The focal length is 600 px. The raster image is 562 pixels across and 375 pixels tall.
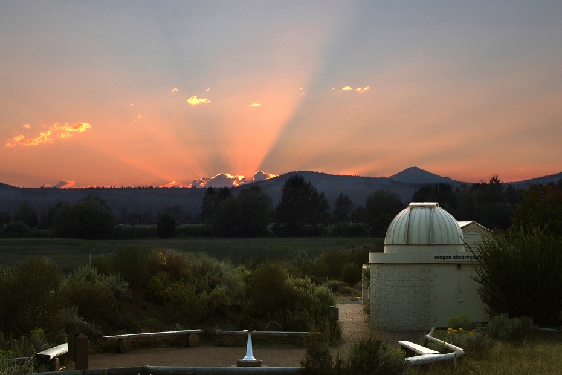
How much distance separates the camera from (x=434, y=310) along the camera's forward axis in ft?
68.6

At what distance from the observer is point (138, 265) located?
20906mm

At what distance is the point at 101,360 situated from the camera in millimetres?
13547

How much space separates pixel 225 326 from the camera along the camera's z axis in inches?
762

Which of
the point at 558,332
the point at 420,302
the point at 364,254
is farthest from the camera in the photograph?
the point at 364,254

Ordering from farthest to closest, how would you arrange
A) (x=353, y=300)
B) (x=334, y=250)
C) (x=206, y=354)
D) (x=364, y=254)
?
(x=334, y=250)
(x=364, y=254)
(x=353, y=300)
(x=206, y=354)

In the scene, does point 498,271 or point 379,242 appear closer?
point 498,271

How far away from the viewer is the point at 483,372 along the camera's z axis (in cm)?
1124

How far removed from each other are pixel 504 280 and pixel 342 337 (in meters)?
5.37

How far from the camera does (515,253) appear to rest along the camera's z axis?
1886 cm

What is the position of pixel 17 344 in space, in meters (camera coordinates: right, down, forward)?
(-5.35, 3.18, 12.12)

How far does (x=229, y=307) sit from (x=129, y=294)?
3403 mm

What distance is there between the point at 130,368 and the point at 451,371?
603cm

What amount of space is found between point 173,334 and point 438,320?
9.86 m

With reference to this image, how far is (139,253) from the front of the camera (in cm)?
2158

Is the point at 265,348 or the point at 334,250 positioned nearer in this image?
the point at 265,348

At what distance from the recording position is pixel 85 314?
55.6ft

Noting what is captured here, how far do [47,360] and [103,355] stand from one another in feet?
9.77

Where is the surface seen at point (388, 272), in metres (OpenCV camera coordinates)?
(3.85, 3.03, 21.34)

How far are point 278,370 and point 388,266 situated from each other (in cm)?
1146

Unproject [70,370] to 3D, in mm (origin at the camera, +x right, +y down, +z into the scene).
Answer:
(-3695, 3207, 10484)

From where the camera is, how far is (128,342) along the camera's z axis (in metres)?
14.9
